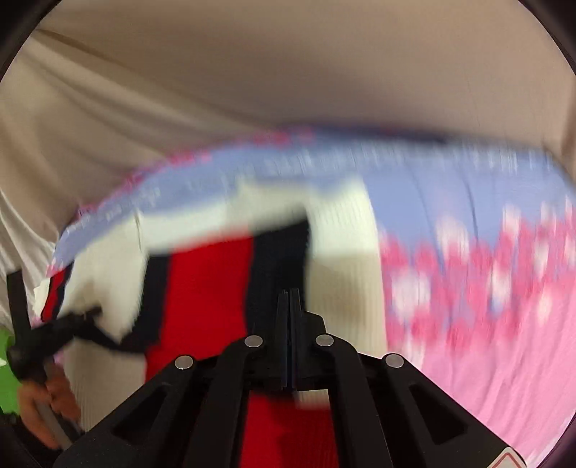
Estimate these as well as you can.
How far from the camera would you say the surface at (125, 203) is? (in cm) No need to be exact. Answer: approximately 37 cm
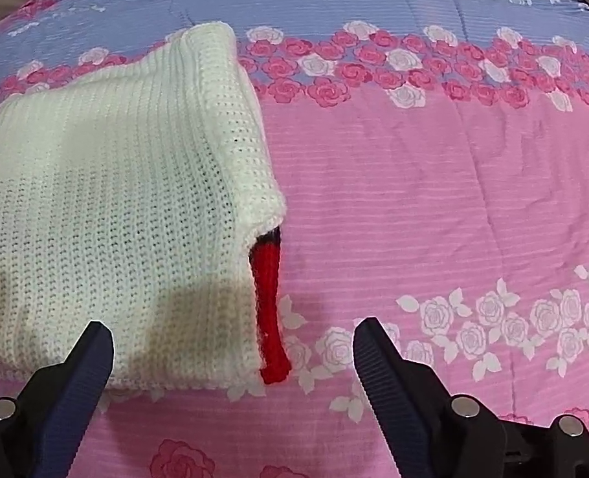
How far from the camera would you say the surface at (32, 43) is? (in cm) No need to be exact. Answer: approximately 40 cm
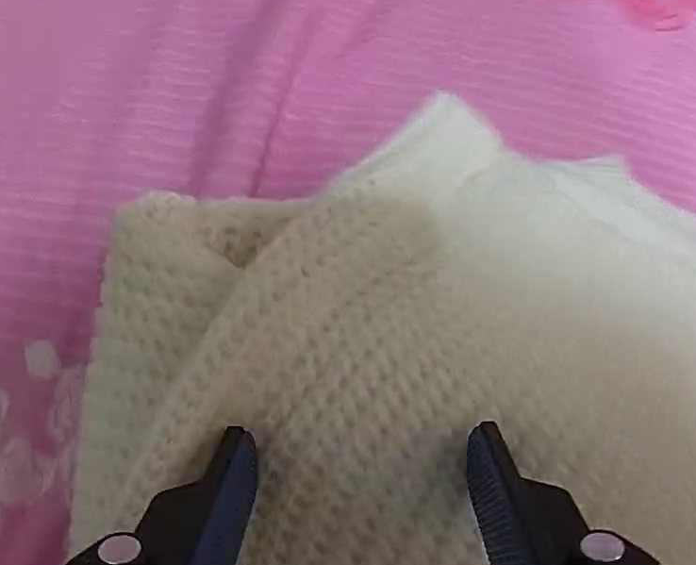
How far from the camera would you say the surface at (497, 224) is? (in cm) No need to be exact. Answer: approximately 15 cm
